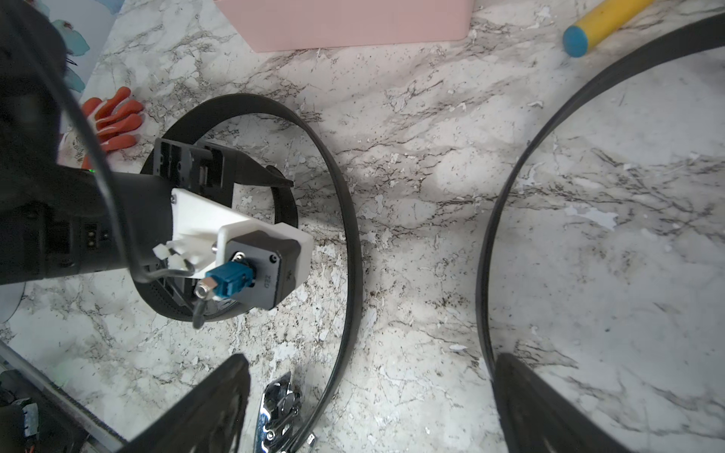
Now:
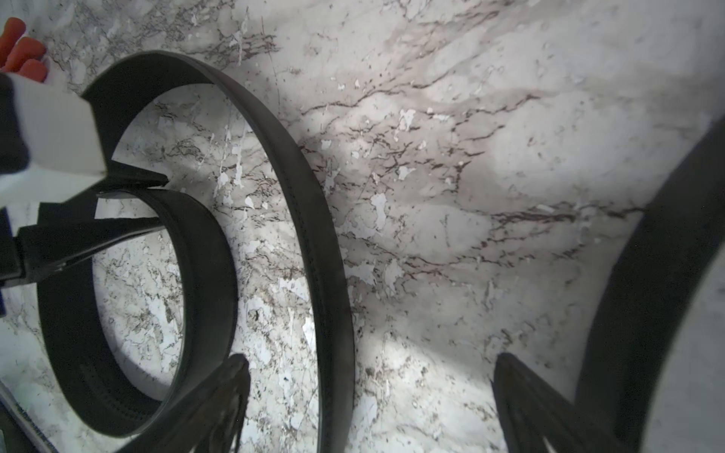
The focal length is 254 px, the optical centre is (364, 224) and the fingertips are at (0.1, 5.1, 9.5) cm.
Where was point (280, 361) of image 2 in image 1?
[314, 297]
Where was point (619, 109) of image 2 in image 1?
[488, 155]
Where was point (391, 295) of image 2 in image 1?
[385, 248]
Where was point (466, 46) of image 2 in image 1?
[423, 126]
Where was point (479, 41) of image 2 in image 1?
[429, 124]
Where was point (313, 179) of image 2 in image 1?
[343, 186]
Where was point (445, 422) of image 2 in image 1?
[415, 314]
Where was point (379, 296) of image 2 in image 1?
[379, 249]
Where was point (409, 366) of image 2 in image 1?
[395, 286]
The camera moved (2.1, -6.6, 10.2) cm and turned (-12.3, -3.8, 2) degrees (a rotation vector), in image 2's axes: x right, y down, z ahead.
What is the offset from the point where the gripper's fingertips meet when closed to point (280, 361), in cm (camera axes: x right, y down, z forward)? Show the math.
In image 1: (314, 297)
Lens distortion: small
Corrected for the turn = (314, 297) rotated by (12.3, 3.8, -2) degrees = (334, 241)
Parallax in y = 241 - 361 = -120 px
Pixels from centre = 241 - 224 = 17 px
Depth = (focal length * move down - pixels from centre * move ahead) / parallax = (254 * (-6.6) - 17 * 10.2) / (-120) = (-1676.4 - 173.4) / (-120) = -1849.8 / (-120) = 15.4 cm
Right of the camera ~ -5.1 cm
Down from the camera ~ 7.7 cm
Offset = (right, down, depth) - fingertips = (-5.1, 7.7, 15.4) - (0.1, 5.1, 9.5) = (-5.2, 2.6, 5.9) cm
Would closing now pinch that exact spot? no
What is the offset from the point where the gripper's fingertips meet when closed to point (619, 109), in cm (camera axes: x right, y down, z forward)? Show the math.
In image 1: (488, 155)
Lens distortion: small
Corrected for the turn = (488, 155) rotated by (12.3, 3.8, -2) degrees = (519, 82)
Parallax in x = 519 - 619 = -100 px
Pixels from centre = 519 - 364 = 155 px
Depth = (focal length * move right - pixels from centre * move ahead) / parallax = (254 * 2.1 - 155 * 10.2) / (-100) = (533.4 - 1581) / (-100) = -1047.6 / (-100) = 10.5 cm
Right of the camera ~ 10.6 cm
Down from the camera ~ -4.5 cm
Offset = (right, down, depth) - fingertips = (10.6, -4.5, 10.5) - (0.1, 5.1, 9.5) = (10.5, -9.6, 1.0) cm
Would closing now pinch that exact spot? no
